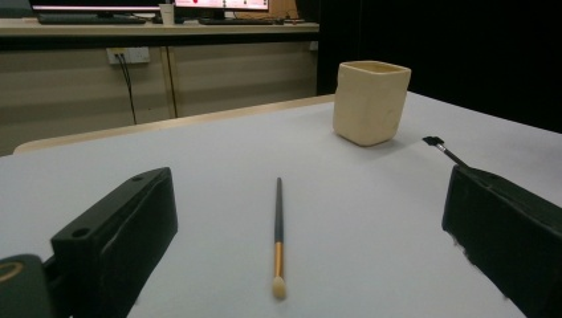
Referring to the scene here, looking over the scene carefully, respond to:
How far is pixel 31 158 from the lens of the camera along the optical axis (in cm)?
36.4

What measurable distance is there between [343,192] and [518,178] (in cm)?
23.8

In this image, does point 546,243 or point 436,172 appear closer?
point 546,243

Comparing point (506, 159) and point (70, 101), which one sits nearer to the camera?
point (506, 159)

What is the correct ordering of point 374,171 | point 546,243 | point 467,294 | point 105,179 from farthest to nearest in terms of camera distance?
1. point 374,171
2. point 105,179
3. point 467,294
4. point 546,243

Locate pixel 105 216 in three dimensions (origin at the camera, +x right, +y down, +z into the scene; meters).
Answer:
(-0.039, 0.013, 0.063)

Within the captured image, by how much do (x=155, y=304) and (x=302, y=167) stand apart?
22.6cm

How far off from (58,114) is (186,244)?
1.363m

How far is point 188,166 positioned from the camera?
1.186 ft

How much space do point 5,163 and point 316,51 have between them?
179.8 centimetres

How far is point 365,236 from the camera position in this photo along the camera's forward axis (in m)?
0.264

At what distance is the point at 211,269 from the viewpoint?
22.5 cm

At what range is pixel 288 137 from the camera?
0.452m

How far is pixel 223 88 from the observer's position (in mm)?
1647

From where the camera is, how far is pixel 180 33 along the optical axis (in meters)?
1.103

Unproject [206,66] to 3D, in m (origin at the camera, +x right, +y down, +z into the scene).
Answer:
(-0.405, -0.496, 1.544)

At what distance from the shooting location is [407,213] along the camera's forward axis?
0.967 feet
